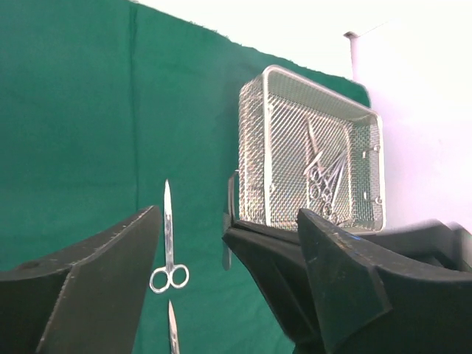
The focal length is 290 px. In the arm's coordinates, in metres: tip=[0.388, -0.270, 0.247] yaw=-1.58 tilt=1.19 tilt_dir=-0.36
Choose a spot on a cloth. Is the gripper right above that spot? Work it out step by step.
Cloth: at (119, 90)
Going straight down, the gripper lands at: (99, 222)
Gap right in the image ≈ 0.007 m
Gap up in the image ≈ 0.154 m
Image right, in the arm's axes = (cos(yaw), sin(yaw)) = (cos(-1.58), sin(-1.58)) = (-0.009, -1.000)
Image up, in the arm's axes = (-sin(yaw), cos(yaw)) = (1.000, -0.009)
Move = gap right × image right + gap up × image up = 0.007 × (-0.009, -1.000) + 0.154 × (1.000, -0.009) = (0.154, -0.008) m
New position = tip + move = (0.388, -0.270) + (0.154, -0.008) = (0.542, -0.278) m
Length of the move = √(0.154² + (-0.008)²) = 0.154 m
Lined up (within 0.02 m)? 0.154 ≥ 0.02, so no
